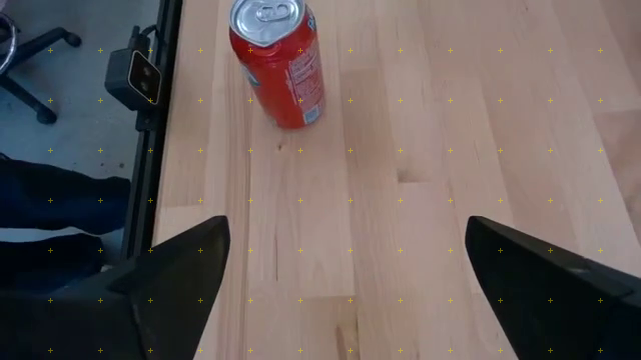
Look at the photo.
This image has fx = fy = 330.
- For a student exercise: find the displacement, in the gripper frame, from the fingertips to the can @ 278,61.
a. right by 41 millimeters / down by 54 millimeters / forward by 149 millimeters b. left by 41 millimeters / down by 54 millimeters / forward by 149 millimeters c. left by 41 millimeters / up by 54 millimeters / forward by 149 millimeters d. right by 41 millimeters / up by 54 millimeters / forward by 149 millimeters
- c
